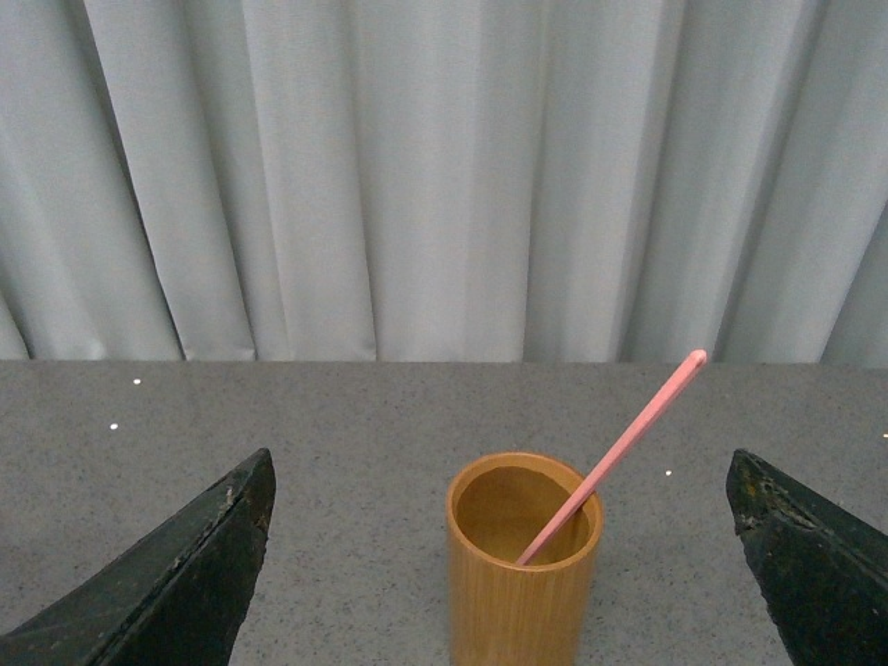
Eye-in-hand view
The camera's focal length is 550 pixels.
Laterally, the cup at (516, 613) lies away from the gripper tips by 0.027m right.
In the gripper's frame, the cup at (516, 613) sits relative to its pointing line, up or down, at 0.180m down.
